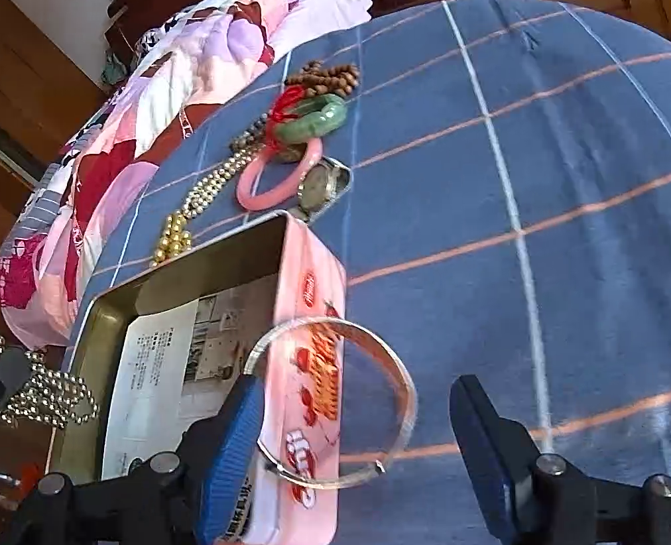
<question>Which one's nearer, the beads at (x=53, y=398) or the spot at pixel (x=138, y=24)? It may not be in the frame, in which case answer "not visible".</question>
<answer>The beads at (x=53, y=398).</answer>
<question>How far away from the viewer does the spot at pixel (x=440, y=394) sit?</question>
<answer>148 mm.</answer>
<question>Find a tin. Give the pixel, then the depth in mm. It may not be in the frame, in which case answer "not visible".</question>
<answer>(x=308, y=285), 174 mm</answer>
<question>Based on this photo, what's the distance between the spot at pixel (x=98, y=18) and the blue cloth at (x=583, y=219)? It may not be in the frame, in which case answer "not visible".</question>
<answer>3559 mm.</answer>
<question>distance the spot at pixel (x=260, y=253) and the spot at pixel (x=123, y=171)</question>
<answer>635 mm.</answer>
